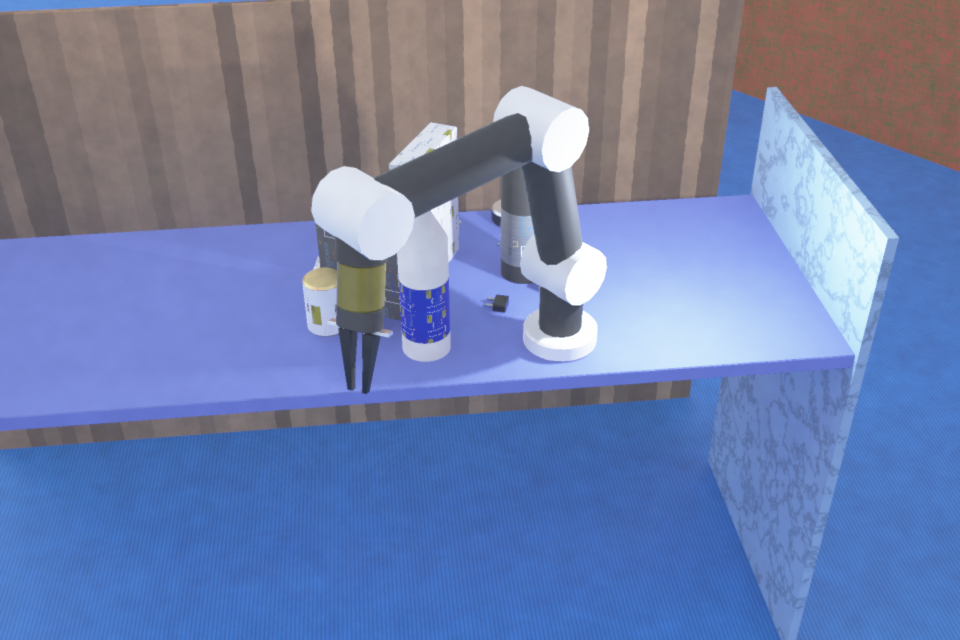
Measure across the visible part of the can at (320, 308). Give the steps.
Real size: about 12.4 cm
Opposite edges: (319, 268), (321, 335)
Size in pixels = sqrt((321 - 319)^2 + (335 - 268)^2) = 67 px
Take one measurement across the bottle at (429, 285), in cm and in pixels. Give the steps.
Real size: about 8.5 cm
Opposite edges: (399, 287), (448, 285)
Size in pixels = sqrt((448 - 399)^2 + (287 - 285)^2) = 49 px
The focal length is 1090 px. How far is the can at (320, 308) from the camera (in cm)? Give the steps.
Depth = focal length * real size / size in pixels = 1090 * 12.4 / 67 = 201.7 cm
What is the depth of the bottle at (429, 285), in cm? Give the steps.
Depth = focal length * real size / size in pixels = 1090 * 8.5 / 49 = 189.1 cm
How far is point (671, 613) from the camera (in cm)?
251.6
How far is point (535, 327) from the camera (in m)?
1.974
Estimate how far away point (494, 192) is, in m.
2.685
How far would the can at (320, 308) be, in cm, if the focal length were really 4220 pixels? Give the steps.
Depth = focal length * real size / size in pixels = 4220 * 12.4 / 67 = 781.0 cm
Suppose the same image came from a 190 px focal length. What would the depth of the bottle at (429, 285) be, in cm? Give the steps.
Depth = focal length * real size / size in pixels = 190 * 8.5 / 49 = 33.0 cm
